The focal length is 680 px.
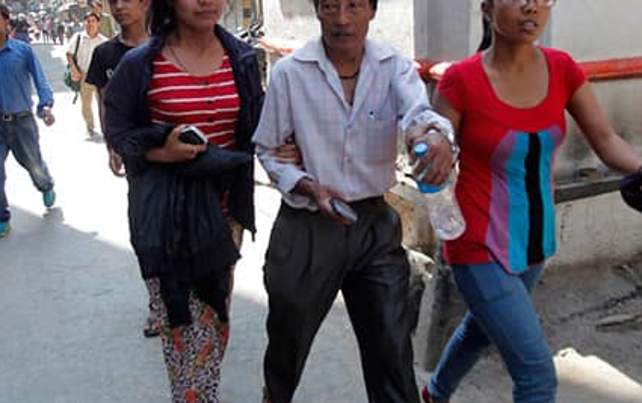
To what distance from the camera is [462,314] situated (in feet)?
10.8

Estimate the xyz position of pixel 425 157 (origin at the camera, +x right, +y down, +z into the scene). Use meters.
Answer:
(0.28, -0.12, 1.81)

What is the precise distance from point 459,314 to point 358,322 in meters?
1.16

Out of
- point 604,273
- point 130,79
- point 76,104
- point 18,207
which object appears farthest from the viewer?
point 76,104

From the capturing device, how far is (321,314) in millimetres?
2362

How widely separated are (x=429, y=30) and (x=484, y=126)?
5.33 ft

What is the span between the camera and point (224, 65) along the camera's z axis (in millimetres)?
2337

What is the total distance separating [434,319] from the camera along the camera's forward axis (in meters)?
3.20

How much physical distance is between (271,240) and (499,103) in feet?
2.76

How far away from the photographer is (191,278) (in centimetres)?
231

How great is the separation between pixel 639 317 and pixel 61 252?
3.82 m

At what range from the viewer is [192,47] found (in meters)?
2.30

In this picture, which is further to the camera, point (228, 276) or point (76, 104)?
point (76, 104)

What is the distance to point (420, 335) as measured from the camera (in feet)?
11.2

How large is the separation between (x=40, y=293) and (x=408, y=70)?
3.11m

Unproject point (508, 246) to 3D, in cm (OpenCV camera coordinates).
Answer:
(58, 13, 208)

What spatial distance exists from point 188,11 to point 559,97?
1228mm

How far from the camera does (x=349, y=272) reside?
7.26 feet

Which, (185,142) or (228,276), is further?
(228,276)

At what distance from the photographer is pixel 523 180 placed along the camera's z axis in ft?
6.91

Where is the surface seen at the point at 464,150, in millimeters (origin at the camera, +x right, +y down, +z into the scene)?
(465, -170, 2163)

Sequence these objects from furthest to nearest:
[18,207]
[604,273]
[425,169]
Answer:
[18,207] → [604,273] → [425,169]

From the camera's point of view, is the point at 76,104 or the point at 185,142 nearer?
the point at 185,142
